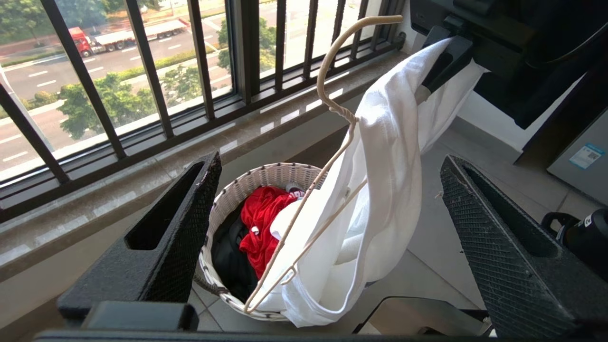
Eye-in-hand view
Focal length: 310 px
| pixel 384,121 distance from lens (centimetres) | 23.2 |
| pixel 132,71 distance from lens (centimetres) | 72.9 |
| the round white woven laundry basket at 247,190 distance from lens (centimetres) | 80.4 |
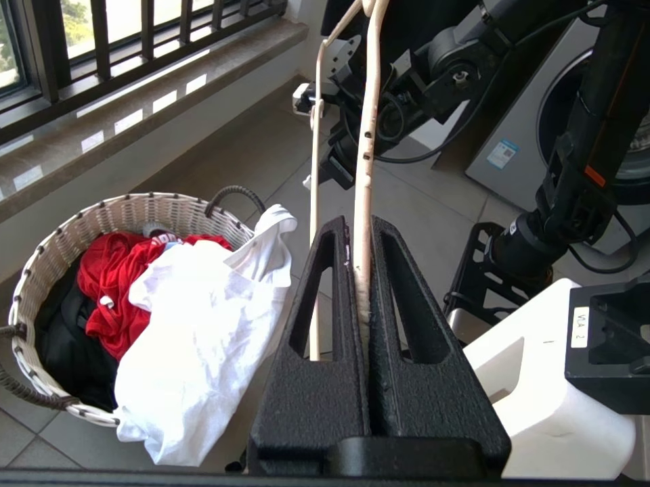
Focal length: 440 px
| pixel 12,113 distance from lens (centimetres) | 77.5 |
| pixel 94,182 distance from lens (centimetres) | 93.3 |
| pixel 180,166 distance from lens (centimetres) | 122.8 |
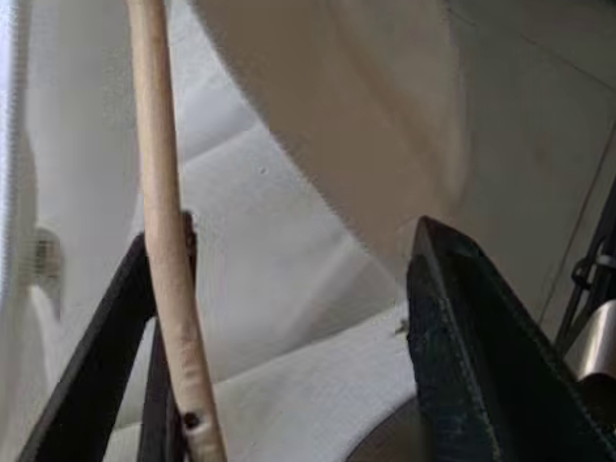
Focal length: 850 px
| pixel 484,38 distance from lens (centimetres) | 132.7 |
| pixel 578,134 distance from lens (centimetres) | 127.1 |
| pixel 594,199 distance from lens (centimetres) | 120.7 |
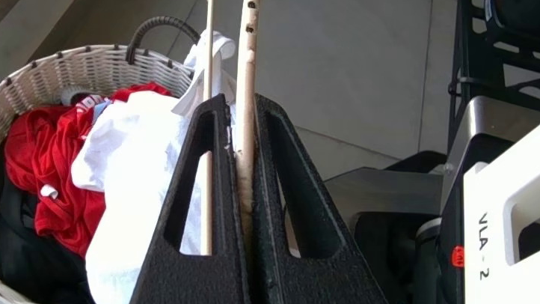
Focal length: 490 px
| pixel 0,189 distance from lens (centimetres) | 59.3 |
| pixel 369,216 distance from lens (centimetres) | 72.2 |
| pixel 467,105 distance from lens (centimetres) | 56.6 |
